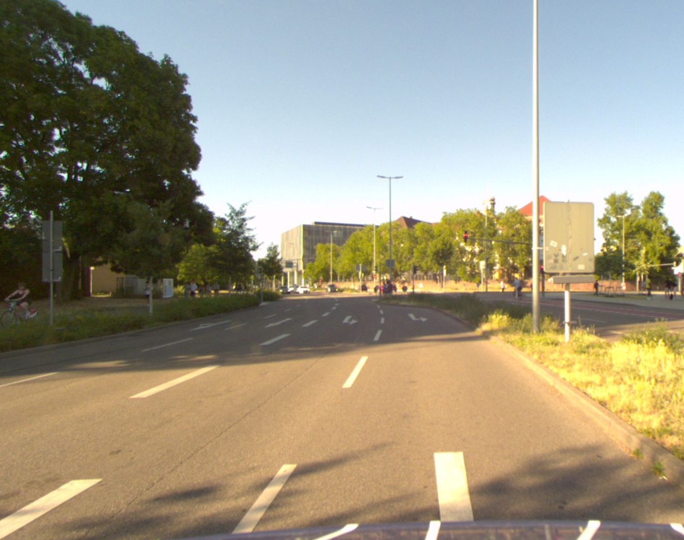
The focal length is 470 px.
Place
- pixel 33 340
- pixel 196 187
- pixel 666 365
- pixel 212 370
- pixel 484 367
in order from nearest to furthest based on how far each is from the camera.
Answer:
1. pixel 666 365
2. pixel 484 367
3. pixel 212 370
4. pixel 33 340
5. pixel 196 187

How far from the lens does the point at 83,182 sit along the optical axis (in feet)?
108

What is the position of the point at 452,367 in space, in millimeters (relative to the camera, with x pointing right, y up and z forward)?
(2214, -1919, 8898)

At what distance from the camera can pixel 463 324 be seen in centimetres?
1675

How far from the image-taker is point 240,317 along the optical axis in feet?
89.4

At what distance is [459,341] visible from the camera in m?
12.7

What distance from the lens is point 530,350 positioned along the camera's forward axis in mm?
9414

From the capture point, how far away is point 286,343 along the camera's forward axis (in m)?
14.6

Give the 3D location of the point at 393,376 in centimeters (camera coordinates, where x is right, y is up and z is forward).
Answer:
(99, -193, 834)

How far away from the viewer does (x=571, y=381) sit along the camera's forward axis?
6.52 meters

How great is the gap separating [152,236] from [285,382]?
49.2ft

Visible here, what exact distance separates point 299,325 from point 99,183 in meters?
16.9

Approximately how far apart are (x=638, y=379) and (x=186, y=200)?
30967 mm

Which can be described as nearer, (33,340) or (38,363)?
(38,363)

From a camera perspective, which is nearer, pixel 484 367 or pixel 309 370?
pixel 484 367

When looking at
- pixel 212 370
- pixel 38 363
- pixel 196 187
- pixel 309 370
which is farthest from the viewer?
pixel 196 187

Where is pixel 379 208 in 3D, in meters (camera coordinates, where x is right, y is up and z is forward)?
(6.07, 8.80, 68.40)

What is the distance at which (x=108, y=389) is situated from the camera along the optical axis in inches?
357

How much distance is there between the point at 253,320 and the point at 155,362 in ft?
42.0

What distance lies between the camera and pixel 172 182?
103ft

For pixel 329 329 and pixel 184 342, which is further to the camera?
pixel 329 329

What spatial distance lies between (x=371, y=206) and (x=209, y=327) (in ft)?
162

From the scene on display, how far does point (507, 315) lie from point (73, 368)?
11950 mm
